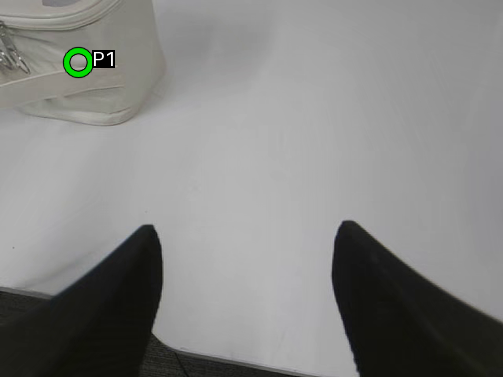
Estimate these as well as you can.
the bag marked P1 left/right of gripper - left
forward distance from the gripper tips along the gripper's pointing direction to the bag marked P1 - 0.280 m
